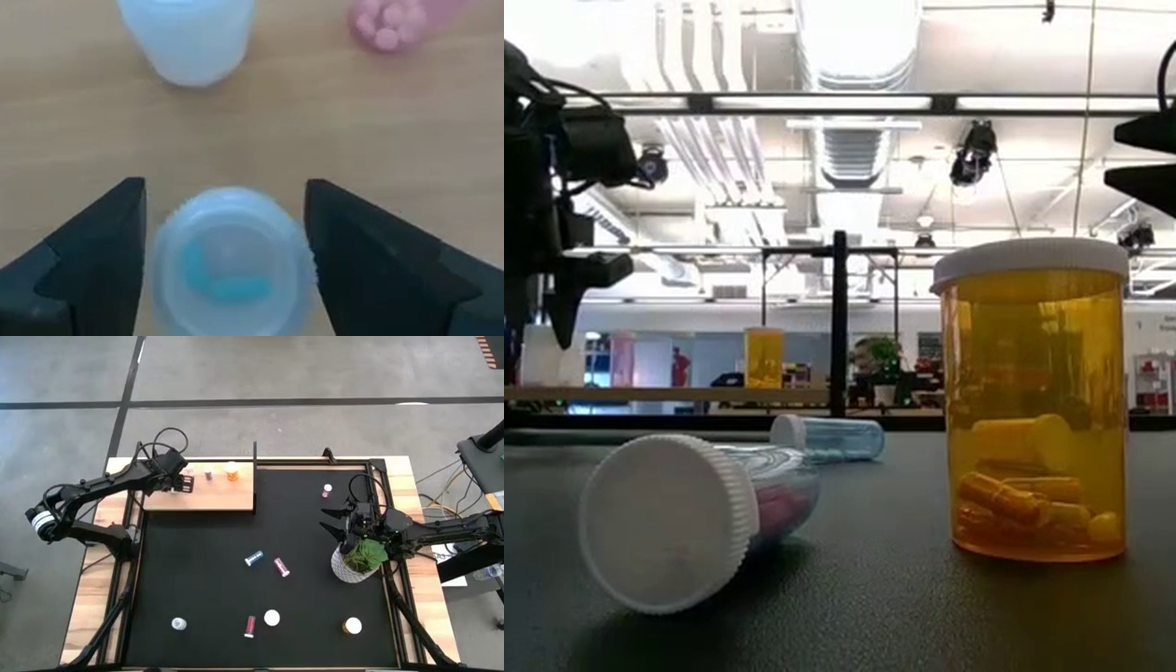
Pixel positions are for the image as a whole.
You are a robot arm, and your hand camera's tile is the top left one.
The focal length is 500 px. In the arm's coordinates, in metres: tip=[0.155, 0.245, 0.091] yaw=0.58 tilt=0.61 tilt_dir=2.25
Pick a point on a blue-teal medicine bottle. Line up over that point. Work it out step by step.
Blue-teal medicine bottle: at (227, 275)
Going straight down, the gripper lands at: (228, 199)
Offset right in the picture ≈ 0.000 m
Offset up in the picture ≈ -0.015 m
Picture right, in the arm's axes = (cos(yaw), sin(yaw)) = (cos(0.58), sin(0.58)) = (0.836, 0.548)
Picture up, in the arm's axes = (-sin(yaw), cos(yaw)) = (-0.548, 0.836)
Move = offset right × picture right + offset up × picture up = 0.000 × (0.836, 0.548) + (-0.015) × (-0.548, 0.836) = (0.008, -0.013) m
Goal = tip + move = (0.155, 0.245) + (0.008, -0.013) = (0.163, 0.232) m
Distance to move = √(0.008² + (-0.013)²) = 0.015 m
Lined up before moving (within 0.02 m)? 0.015 < 0.02, so yes
